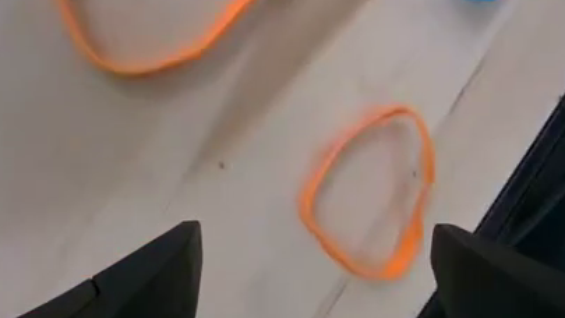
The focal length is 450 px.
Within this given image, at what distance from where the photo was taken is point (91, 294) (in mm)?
68

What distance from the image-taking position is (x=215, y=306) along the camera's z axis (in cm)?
15.2

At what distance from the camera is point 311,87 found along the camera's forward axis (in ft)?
0.471

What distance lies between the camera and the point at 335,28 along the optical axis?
14.1 centimetres

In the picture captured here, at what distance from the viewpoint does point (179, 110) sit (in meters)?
0.128

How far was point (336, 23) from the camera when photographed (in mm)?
141

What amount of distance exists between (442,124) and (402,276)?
0.210 ft

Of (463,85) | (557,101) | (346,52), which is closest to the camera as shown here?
(346,52)

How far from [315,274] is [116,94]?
95 millimetres

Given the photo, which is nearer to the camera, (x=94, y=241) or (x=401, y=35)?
(x=94, y=241)

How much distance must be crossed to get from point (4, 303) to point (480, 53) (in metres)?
0.177

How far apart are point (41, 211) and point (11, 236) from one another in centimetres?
1.0

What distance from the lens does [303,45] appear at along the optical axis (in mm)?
138

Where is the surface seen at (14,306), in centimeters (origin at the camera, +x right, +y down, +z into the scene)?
(-7.6, 4.2, 12.4)

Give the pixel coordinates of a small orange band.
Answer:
(368, 191)

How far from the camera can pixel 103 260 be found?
13.1 centimetres

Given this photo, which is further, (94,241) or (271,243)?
(271,243)

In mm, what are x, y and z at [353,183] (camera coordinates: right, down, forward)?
(25, 9, 162)
